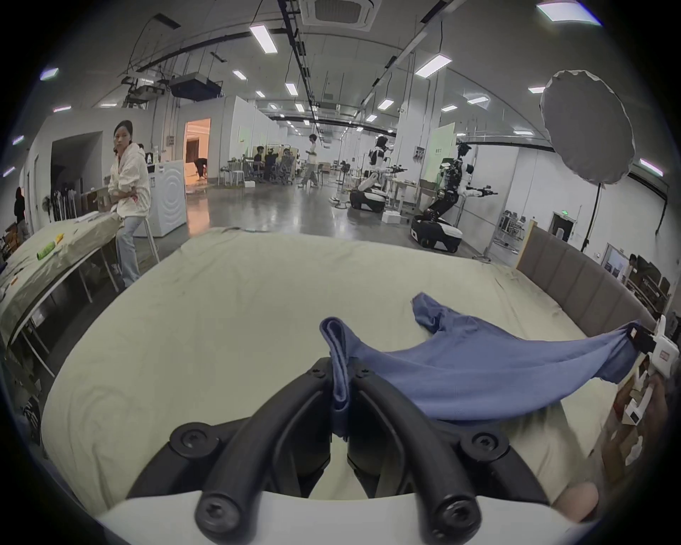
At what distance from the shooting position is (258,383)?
29.0 centimetres

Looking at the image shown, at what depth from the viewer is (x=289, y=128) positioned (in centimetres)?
611.1

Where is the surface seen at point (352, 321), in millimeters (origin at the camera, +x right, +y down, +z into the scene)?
(27, 114, 470)

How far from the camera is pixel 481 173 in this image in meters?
2.508

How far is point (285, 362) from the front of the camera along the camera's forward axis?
0.341 m

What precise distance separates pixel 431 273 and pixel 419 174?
576.2 cm

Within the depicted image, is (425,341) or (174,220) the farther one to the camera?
(174,220)

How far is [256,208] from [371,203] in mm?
2166

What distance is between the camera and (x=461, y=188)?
2.130 m

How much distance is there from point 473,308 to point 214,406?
0.756 m

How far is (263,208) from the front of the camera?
3220 mm

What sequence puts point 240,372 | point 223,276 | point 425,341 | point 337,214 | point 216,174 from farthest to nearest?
point 216,174 → point 337,214 → point 223,276 → point 425,341 → point 240,372

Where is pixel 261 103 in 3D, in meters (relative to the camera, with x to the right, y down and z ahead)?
(-3.006, -6.462, 5.437)

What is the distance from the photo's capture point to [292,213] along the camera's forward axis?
3118 millimetres

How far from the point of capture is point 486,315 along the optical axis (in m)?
0.559

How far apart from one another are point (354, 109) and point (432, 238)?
7.101 meters

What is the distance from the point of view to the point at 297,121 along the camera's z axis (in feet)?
19.767

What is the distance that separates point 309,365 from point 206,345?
0.701 feet

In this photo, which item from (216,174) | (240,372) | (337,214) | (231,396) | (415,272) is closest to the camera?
(231,396)

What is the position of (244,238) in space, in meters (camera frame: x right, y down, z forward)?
(-0.419, -0.152, 0.805)

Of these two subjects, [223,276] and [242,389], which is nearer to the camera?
[242,389]

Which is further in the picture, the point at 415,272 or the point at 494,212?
the point at 494,212

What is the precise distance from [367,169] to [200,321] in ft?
13.345
